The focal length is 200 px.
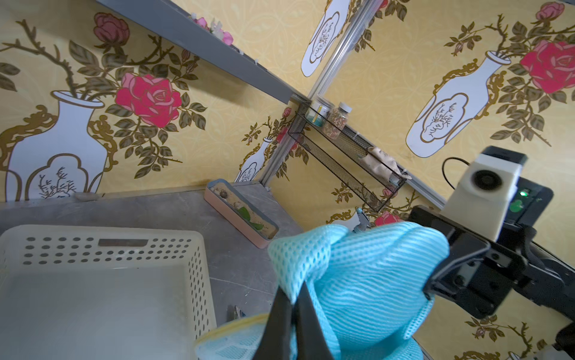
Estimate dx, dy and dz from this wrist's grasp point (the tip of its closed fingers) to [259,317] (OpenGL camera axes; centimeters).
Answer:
(-1.5, -1.6, -0.5)

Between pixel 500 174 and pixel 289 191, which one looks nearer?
pixel 500 174

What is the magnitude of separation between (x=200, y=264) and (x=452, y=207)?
1.346ft

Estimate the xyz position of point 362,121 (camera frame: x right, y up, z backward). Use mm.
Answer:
(282, 190, -768)

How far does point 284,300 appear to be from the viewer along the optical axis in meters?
0.08

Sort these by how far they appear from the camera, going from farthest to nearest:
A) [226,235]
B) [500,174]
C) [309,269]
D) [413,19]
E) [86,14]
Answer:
[413,19] → [226,235] → [86,14] → [500,174] → [309,269]

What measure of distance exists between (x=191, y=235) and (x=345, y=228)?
38.2 centimetres

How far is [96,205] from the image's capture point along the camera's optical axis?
437 mm

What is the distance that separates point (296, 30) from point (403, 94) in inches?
16.36

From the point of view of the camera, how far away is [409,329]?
0.16 meters

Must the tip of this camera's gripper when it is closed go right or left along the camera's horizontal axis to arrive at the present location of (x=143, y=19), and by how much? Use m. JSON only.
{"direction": "left", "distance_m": 0.164}

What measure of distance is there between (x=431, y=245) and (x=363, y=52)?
810mm

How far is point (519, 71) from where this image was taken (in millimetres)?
560

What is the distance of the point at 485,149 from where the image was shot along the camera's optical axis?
7.62 inches

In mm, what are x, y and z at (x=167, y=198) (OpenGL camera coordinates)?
(-341, -62, -563)

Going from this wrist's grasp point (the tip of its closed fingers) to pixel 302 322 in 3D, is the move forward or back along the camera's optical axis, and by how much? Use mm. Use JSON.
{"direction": "back", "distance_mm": 29}

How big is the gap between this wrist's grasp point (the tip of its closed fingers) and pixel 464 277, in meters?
0.21

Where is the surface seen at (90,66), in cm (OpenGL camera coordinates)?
(-33.5, 17.1, -33.8)

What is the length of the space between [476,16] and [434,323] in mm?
912

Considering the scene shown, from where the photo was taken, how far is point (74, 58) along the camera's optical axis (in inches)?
12.59

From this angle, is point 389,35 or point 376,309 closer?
point 376,309

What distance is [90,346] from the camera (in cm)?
28.0

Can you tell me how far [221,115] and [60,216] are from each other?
1.299ft

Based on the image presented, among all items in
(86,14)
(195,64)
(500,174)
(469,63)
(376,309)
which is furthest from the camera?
(469,63)

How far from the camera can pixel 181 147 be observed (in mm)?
560

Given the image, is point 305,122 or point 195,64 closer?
point 195,64

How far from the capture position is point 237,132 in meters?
0.68
